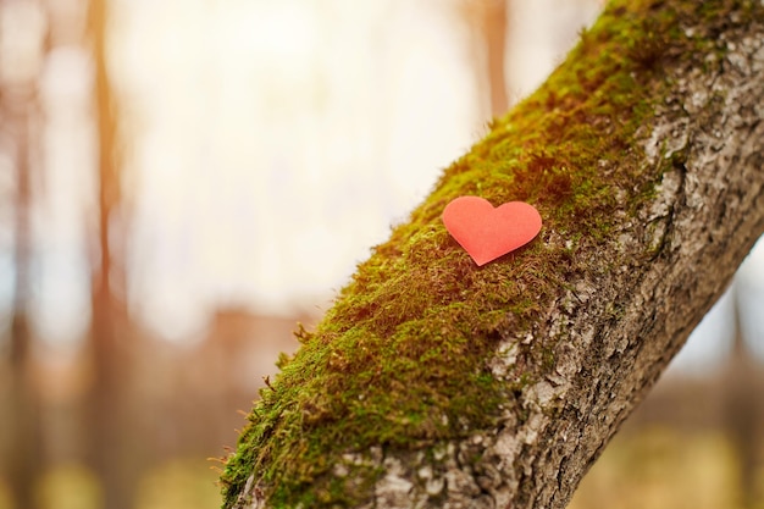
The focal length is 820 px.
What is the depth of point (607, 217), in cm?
33.4
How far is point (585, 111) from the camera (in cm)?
37.6
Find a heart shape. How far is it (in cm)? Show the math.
Position in the image: (491, 226)
Edges: (443, 222), (540, 230)
Size in the image = √((540 − 443)² + (230 − 222)²) = 97 px
True size ≈ 3.9 cm
Depth = focal length × true size ÷ size in the image = 820 × 3.9 ÷ 97 = 33.0 cm
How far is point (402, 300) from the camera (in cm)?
31.4
